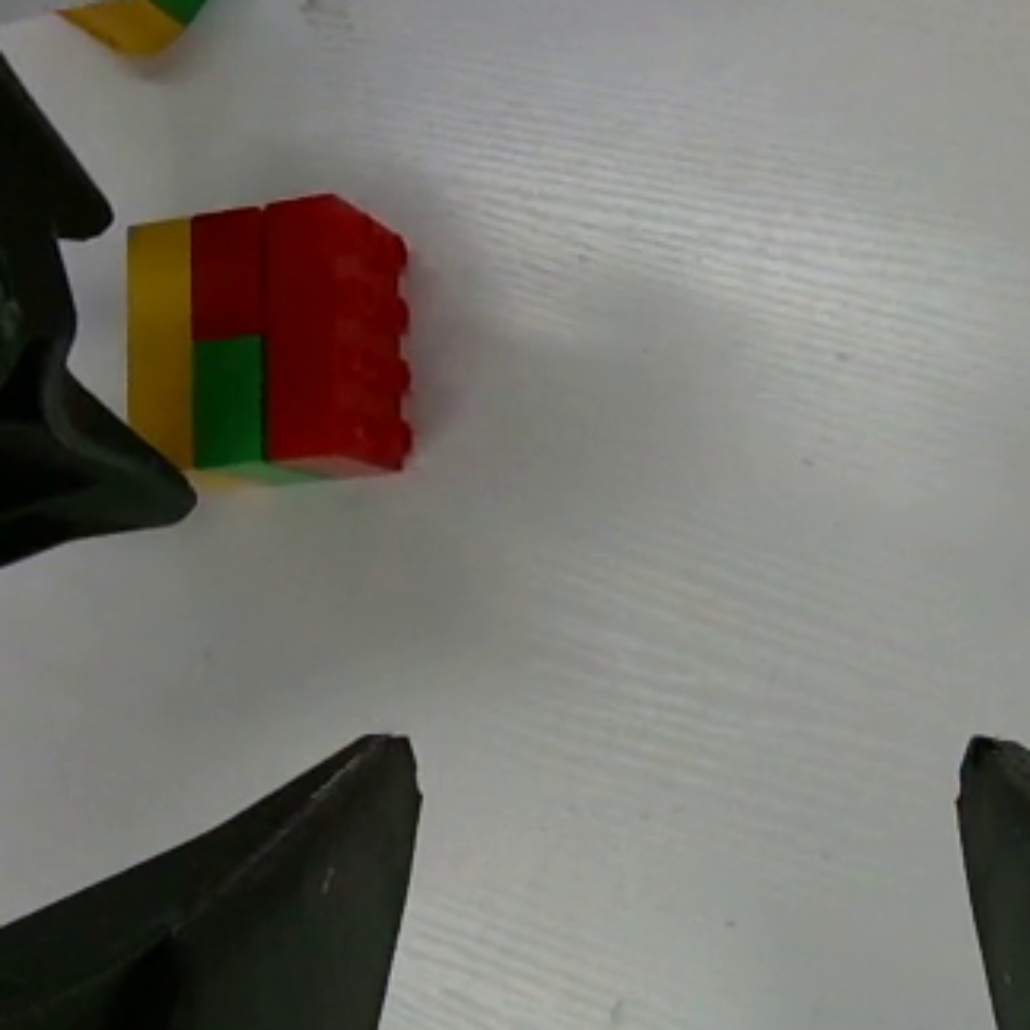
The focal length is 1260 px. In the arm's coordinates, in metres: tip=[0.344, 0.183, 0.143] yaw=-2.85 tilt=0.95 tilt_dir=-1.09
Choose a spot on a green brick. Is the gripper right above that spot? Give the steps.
Green brick: pixel (230, 370)
Going straight down, the gripper lands at: (857, 723)
Gap right in the image ≈ -0.144 m
Gap up in the image ≈ 0.086 m
Image right, in the arm's axes = (cos(yaw), sin(yaw)) = (cos(-2.85), sin(-2.85)) = (-0.958, -0.287)
Image up, in the arm's axes = (-sin(yaw), cos(yaw)) = (0.287, -0.958)
Move = gap right * image right + gap up * image up = -0.144 * (-0.958, -0.287) + 0.086 * (0.287, -0.958) = (0.163, -0.041) m
Goal = tip + move = (0.344, 0.183) + (0.163, -0.041) = (0.507, 0.142) m
Distance to move = sqrt(0.163^2 + (-0.041)^2) = 0.168 m
Lined up (within 0.02 m)? 0.168 >= 0.02, so no
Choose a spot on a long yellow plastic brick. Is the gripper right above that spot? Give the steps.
Long yellow plastic brick: pixel (160, 246)
Going straight down, the gripper lands at: (857, 723)
Gap right in the image ≈ -0.166 m
Gap up in the image ≈ 0.119 m
Image right, in the arm's axes = (cos(yaw), sin(yaw)) = (cos(-2.85), sin(-2.85)) = (-0.958, -0.287)
Image up, in the arm's axes = (-sin(yaw), cos(yaw)) = (0.287, -0.958)
Move = gap right * image right + gap up * image up = -0.166 * (-0.958, -0.287) + 0.119 * (0.287, -0.958) = (0.193, -0.066) m
Goal = tip + move = (0.344, 0.183) + (0.193, -0.066) = (0.537, 0.117) m
Distance to move = sqrt(0.193^2 + (-0.066)^2) = 0.204 m
Lined up (within 0.02 m)? 0.204 >= 0.02, so no
